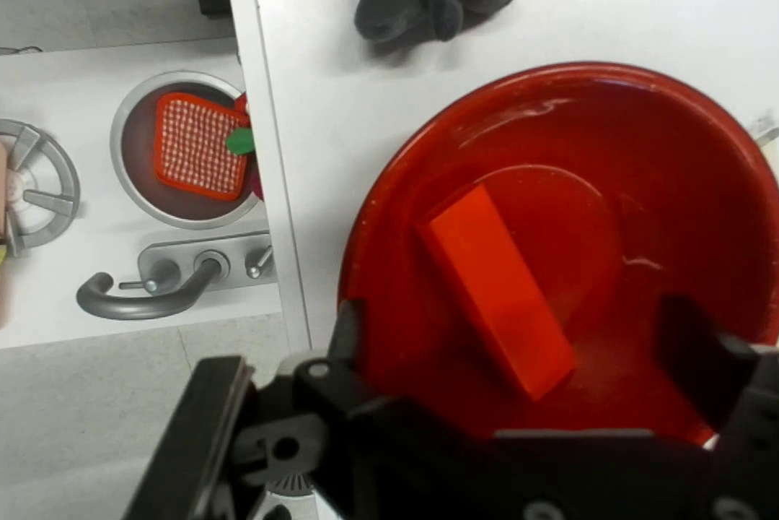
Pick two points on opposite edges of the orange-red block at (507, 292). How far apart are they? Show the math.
Actual size ≈ 2.9 cm
Edge pixels: (467, 315), (533, 278)
Size in pixels = √((533 − 467)² + (315 − 278)²) = 76 px
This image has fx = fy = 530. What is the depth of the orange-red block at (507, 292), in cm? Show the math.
Distance from the camera = focal length × actual size ÷ size in pixels = 530 × 2.9 ÷ 76 = 20.2 cm
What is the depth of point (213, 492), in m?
0.08
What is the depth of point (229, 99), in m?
0.56
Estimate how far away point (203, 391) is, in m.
0.10
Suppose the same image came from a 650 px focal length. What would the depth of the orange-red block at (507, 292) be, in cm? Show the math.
Distance from the camera = focal length × actual size ÷ size in pixels = 650 × 2.9 ÷ 76 = 24.8 cm
